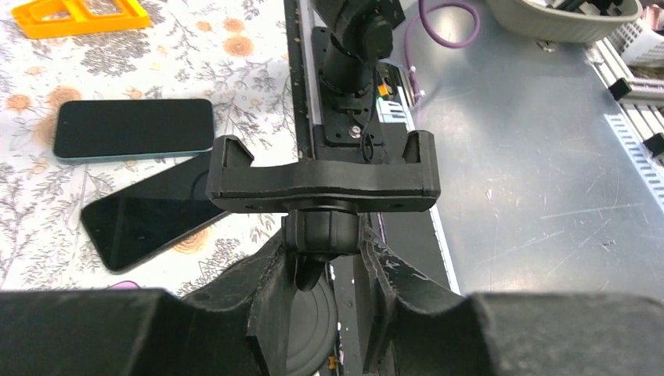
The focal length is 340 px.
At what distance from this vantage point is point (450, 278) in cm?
34.0

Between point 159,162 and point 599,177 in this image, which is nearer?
point 159,162

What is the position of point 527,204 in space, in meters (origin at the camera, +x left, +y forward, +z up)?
(-0.235, 0.406, -0.016)

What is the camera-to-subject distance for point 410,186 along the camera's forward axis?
0.110 meters

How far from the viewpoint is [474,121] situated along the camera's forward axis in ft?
1.497

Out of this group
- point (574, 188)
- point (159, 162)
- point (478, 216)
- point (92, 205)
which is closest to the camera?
point (92, 205)

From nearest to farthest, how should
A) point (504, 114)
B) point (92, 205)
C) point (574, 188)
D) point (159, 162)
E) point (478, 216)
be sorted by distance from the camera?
point (92, 205) < point (159, 162) < point (478, 216) < point (574, 188) < point (504, 114)

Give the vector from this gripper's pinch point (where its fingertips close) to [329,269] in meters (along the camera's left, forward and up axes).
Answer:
(0.002, 0.174, -0.055)

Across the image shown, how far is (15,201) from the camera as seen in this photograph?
0.964ft

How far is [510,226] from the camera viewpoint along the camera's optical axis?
15.21 inches

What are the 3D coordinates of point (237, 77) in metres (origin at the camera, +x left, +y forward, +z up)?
(0.117, 0.411, 0.139)

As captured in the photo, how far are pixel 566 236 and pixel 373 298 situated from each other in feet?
1.364

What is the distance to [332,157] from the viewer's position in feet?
1.245

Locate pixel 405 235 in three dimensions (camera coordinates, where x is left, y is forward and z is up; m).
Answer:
(-0.076, 0.352, -0.046)

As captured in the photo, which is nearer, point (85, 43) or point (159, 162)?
point (159, 162)

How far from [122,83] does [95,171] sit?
4.55 inches

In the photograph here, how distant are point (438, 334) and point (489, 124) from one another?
47.7 centimetres

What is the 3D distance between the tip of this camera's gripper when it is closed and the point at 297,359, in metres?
0.163

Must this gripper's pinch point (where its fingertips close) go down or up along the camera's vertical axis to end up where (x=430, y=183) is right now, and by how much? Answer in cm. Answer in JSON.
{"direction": "up", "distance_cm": 2.1}

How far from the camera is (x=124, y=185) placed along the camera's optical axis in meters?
0.321

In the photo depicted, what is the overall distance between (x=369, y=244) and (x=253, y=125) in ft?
0.992

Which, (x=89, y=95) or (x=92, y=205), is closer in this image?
(x=92, y=205)

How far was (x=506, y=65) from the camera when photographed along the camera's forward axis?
53.1cm

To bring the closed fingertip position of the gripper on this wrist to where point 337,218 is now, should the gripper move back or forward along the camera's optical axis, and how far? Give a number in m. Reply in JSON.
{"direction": "back", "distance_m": 0.037}

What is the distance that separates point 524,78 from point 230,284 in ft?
1.920

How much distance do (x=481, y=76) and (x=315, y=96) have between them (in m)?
0.269

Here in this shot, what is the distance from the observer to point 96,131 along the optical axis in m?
0.329
